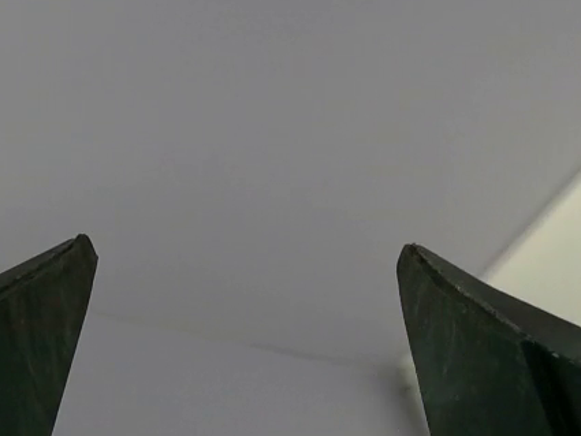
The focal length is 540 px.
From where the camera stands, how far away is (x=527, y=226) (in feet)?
2.251

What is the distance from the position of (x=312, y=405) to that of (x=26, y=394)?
2.191 ft

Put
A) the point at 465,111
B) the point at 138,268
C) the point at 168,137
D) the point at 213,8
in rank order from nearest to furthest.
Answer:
the point at 213,8 < the point at 168,137 < the point at 465,111 < the point at 138,268

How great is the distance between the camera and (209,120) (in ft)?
1.717

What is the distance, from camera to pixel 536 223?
0.676 metres

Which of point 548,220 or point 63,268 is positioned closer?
point 63,268

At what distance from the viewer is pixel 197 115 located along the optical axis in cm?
51.6

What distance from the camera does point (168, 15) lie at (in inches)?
17.77

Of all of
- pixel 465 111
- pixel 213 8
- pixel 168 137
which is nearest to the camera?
pixel 213 8

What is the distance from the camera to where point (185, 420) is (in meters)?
0.615

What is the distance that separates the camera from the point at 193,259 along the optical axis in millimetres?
634

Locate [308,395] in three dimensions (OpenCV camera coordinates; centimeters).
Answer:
(2.3, 24.2, 74.3)

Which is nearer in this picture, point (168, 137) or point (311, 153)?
point (168, 137)

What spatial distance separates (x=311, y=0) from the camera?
0.465 metres

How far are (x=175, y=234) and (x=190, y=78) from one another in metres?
0.191

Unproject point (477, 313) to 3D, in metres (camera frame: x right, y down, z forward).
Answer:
(0.033, 0.017, 0.098)

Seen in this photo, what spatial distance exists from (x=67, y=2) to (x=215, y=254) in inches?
12.57

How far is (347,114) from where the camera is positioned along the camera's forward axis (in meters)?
0.545

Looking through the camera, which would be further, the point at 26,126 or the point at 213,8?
the point at 26,126

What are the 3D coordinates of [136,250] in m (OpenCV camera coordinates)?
(-0.178, 0.037, 0.610)

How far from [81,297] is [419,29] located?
0.447m

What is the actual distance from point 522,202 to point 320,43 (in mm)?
341

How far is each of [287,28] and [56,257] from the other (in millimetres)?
401
